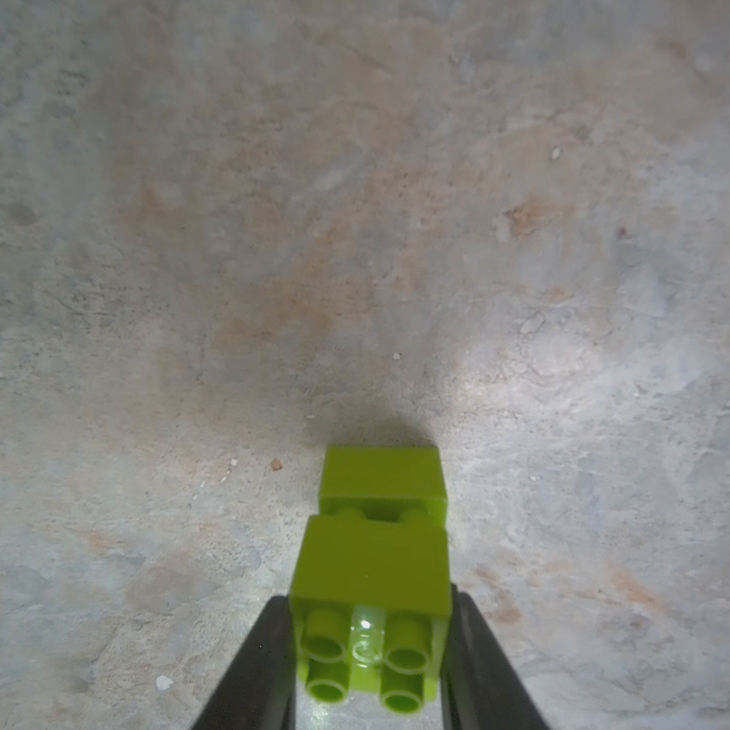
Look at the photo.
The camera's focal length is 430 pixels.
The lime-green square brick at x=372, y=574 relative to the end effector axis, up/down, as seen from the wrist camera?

Up 1.5 centimetres

